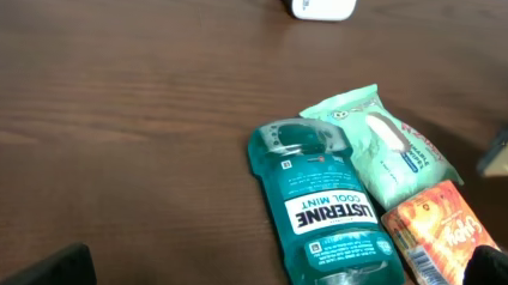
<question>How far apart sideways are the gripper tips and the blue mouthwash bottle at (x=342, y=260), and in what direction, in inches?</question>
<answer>1.4 in right</answer>
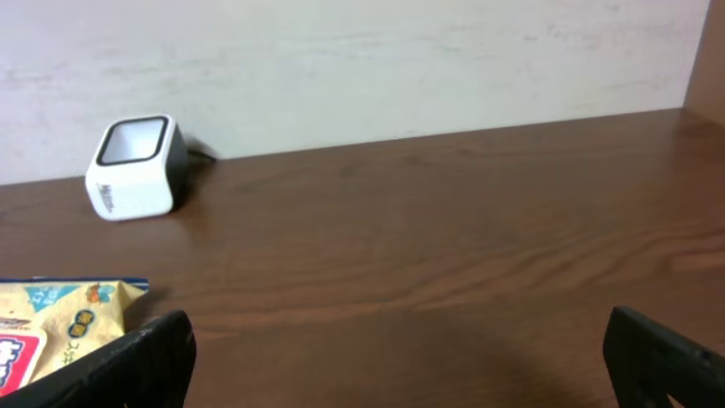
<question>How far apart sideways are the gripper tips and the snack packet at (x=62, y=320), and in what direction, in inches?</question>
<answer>9.2 in left</answer>
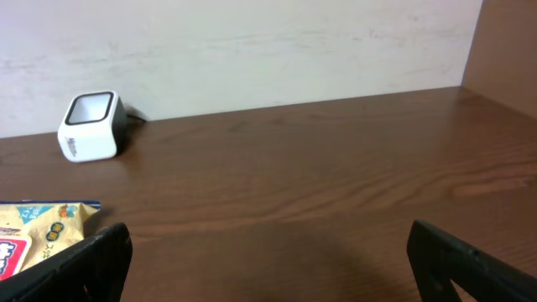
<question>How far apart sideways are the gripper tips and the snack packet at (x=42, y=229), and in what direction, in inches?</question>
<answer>9.2 in left</answer>
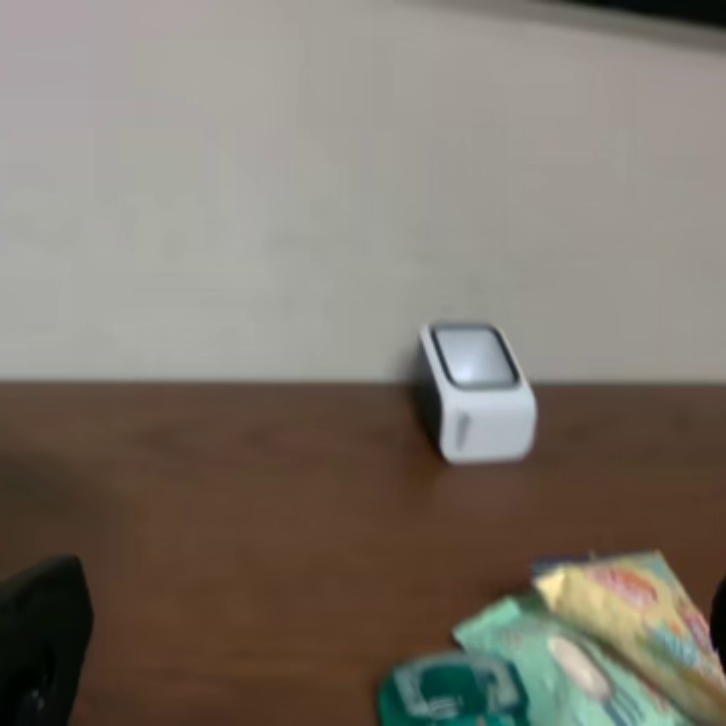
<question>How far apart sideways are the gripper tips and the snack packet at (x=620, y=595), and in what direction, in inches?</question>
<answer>4.7 in right</answer>
